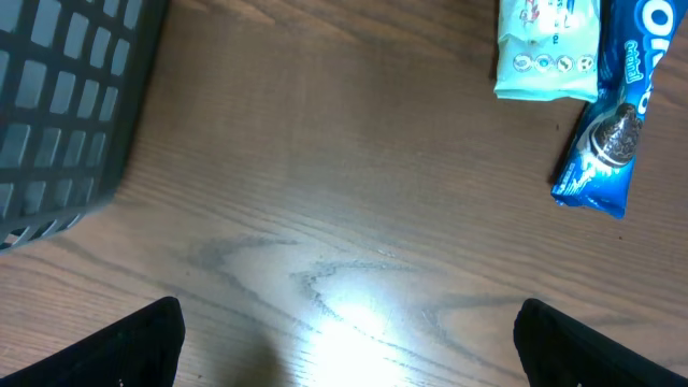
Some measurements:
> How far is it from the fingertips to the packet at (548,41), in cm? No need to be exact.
Close to 27 centimetres.
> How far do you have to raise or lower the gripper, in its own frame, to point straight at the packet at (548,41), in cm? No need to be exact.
Go 6 centimetres up.
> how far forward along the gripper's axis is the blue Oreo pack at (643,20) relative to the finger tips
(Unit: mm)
Approximately 202 millimetres.
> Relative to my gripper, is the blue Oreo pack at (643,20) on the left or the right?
The answer is right.
